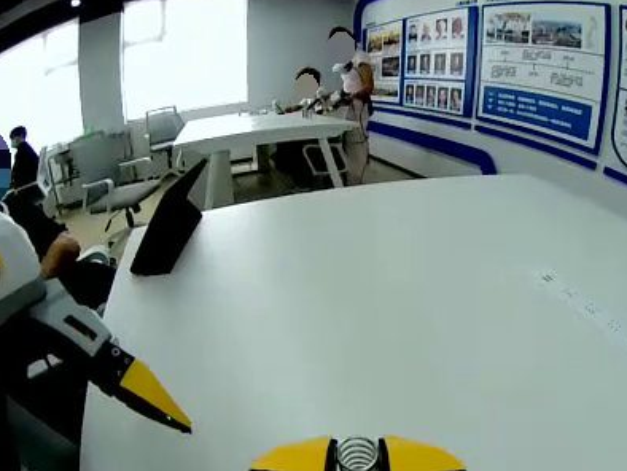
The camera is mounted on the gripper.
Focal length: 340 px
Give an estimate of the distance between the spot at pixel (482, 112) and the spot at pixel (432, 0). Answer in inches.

About 54.2 inches apart.

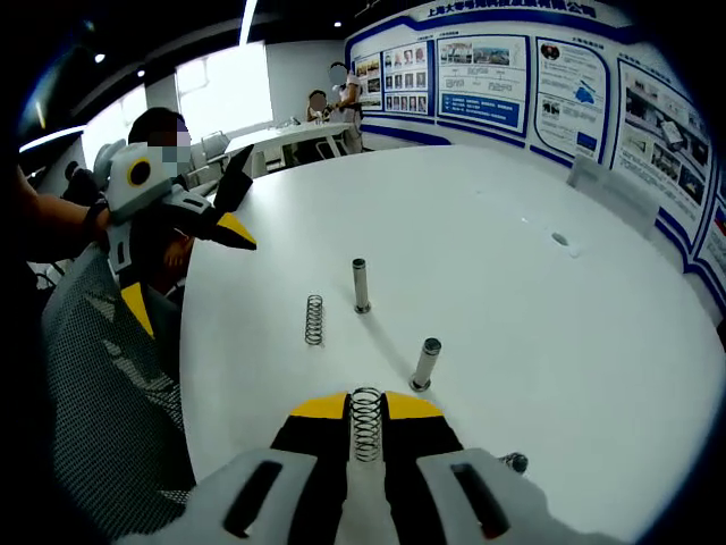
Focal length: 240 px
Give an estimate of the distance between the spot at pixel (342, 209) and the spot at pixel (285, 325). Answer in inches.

About 10.1 inches apart.

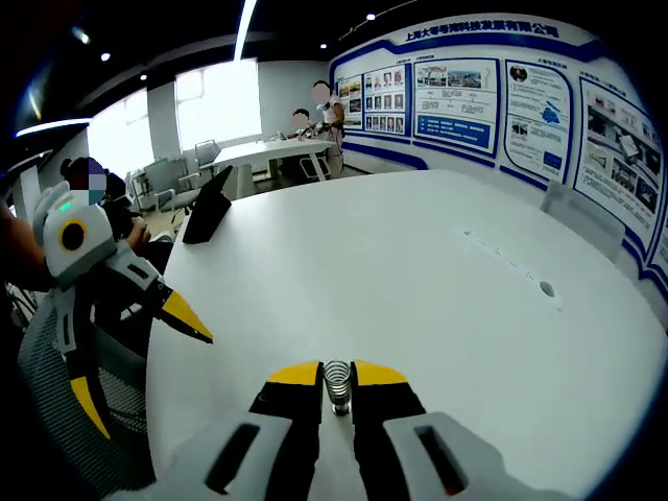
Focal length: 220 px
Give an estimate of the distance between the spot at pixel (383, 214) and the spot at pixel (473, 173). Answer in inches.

About 81.8 inches apart.

